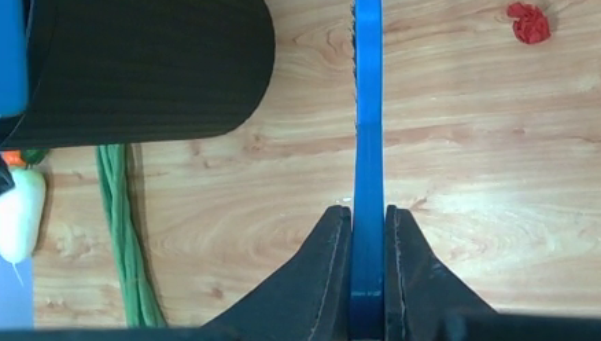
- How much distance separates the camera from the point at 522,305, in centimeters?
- 47.1cm
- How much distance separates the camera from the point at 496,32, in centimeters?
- 47.8cm
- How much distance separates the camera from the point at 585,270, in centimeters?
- 44.1cm
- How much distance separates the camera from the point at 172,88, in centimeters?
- 51.1cm
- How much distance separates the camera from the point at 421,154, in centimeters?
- 52.0cm
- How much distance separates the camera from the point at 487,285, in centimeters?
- 48.7cm
